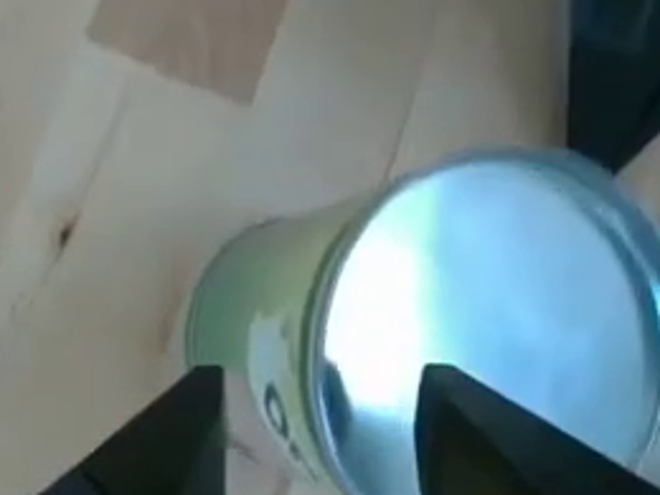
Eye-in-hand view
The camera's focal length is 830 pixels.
- Tell me the distance between the camera and pixel 100,36.
- 20.9cm.
- What's the depth to pixel 478,100?
- Roughly 24.8cm.
- How far is pixel 1,290 from me, looking through this camera?
- Somewhere near 19.6cm.
- camera to pixel 206,67 distance pls
- The depth is 21.9cm.
- How far does pixel 67,1 sit from pixel 191,123?
- Estimated: 4.4cm.
